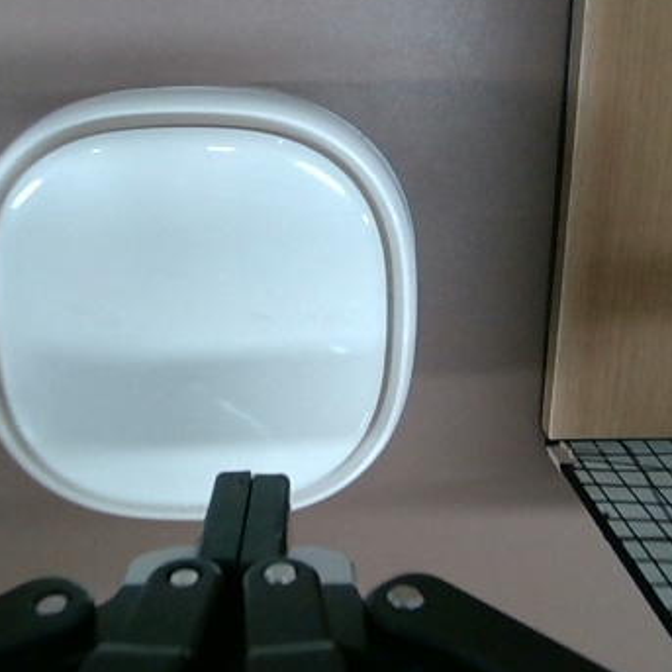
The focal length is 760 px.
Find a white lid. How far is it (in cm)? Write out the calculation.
Location: (191, 255)
Edges: (190, 89), (190, 518)
Size in the image = 518 - 89 = 429 px
True size: about 13.3 cm
Distance = focal length * true size / size in the image = 760 * 13.3 / 429 = 23.6 cm
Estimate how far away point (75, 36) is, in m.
0.336
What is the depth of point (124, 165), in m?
0.212
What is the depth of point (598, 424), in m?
0.366
